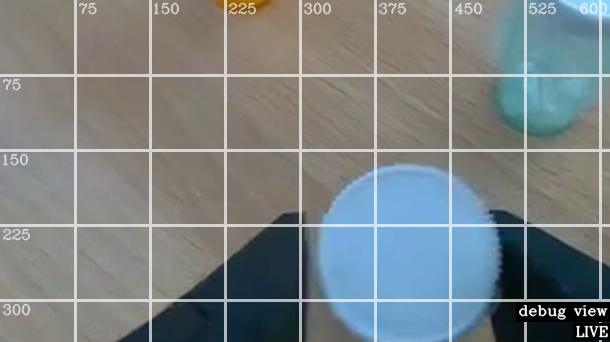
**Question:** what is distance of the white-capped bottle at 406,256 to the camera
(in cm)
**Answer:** 9 cm.

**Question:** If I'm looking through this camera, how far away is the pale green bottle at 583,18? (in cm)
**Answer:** 10 cm.

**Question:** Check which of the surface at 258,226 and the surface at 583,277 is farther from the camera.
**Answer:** The surface at 258,226.

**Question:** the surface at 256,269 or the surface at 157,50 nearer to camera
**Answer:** The surface at 256,269.

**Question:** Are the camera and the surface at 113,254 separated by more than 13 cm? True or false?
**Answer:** True.

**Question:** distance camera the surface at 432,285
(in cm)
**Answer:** 9 cm.

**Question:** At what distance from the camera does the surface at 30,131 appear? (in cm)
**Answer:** 18 cm.

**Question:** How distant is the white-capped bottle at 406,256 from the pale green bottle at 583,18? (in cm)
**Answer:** 5 cm.

